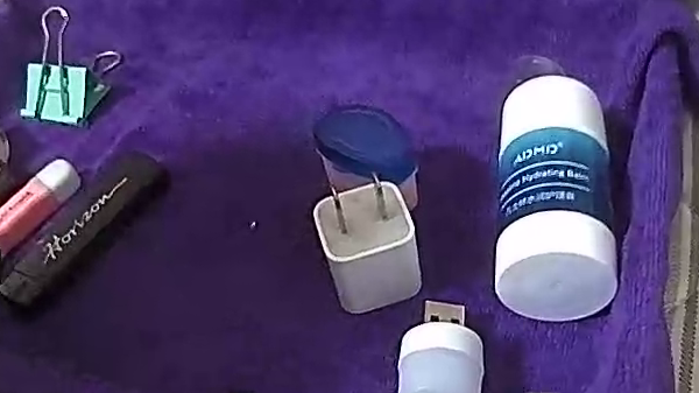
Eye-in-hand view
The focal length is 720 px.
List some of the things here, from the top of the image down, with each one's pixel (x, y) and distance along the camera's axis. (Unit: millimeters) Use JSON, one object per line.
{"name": "blue lid container", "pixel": [357, 145], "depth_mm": 225}
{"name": "white blue bottle", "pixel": [556, 252], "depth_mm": 190}

